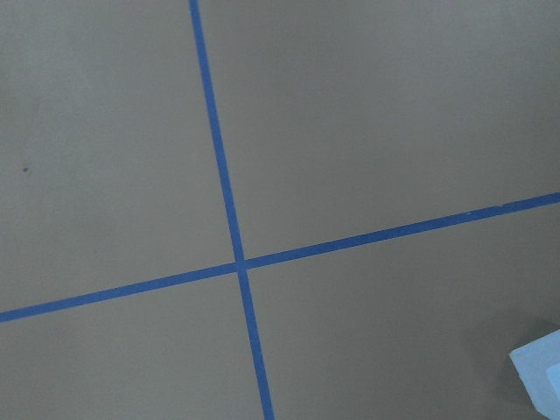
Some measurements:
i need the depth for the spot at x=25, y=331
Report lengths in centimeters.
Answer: ~39.8 centimeters
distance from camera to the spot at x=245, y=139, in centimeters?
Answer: ~41.5 centimeters
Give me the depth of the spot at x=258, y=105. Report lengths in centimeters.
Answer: ~41.8 centimeters
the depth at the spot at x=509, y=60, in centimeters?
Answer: ~42.0 centimeters
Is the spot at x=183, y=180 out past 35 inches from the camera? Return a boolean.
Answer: False
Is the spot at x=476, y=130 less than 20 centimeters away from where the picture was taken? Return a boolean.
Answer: False
